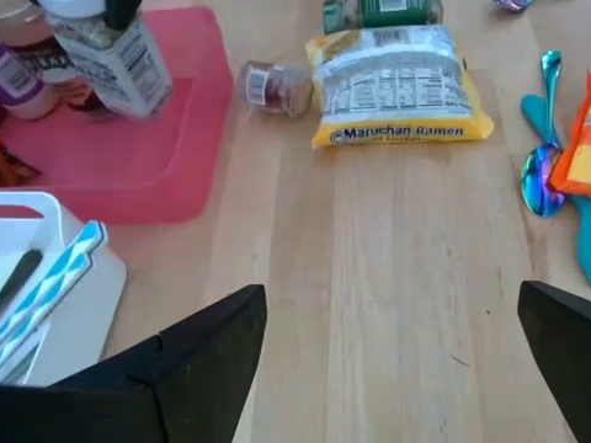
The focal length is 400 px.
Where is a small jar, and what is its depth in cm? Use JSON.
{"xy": [273, 86], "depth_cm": 33.5}
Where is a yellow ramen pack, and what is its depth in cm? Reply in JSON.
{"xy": [399, 86], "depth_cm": 31.0}
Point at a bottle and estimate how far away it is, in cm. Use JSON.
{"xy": [120, 59], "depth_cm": 25.4}
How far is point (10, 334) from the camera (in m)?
0.238
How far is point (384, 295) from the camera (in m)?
0.276
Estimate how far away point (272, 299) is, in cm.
28.5
